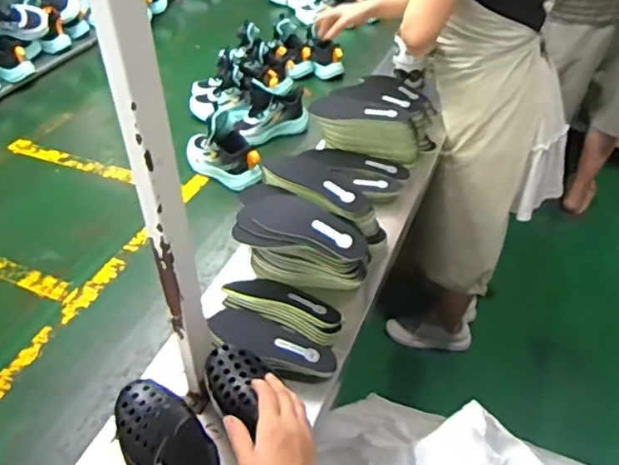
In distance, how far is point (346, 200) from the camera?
887 millimetres

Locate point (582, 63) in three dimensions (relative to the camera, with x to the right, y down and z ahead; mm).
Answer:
(840, -519, 1769)

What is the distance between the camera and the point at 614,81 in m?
1.806

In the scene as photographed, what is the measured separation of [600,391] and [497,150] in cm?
73.4

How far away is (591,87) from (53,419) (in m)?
1.828

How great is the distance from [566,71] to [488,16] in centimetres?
86.9

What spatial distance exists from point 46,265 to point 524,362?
1189 millimetres

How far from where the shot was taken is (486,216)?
4.090 ft

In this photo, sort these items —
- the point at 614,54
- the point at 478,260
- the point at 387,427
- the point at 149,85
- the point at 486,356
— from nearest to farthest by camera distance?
the point at 149,85
the point at 387,427
the point at 478,260
the point at 486,356
the point at 614,54

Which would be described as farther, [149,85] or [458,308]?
[458,308]

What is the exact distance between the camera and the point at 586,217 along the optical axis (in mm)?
2095

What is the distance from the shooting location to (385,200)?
1032 mm

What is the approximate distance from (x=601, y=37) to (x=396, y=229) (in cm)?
117.4

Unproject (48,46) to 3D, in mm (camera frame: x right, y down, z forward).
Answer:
(-663, -471, 1446)

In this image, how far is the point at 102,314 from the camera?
854 millimetres

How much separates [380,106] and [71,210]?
0.610m

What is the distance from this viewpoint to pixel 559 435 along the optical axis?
140.7 centimetres

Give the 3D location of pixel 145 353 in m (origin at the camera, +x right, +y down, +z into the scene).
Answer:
(-0.231, 0.170, 0.800)

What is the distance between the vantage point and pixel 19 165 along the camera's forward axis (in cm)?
113.0

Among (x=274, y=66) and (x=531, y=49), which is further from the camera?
(x=274, y=66)

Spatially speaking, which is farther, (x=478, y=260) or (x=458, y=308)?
(x=458, y=308)

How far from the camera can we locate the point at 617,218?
6.658 ft

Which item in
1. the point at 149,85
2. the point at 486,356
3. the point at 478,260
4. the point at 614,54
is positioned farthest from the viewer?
the point at 614,54
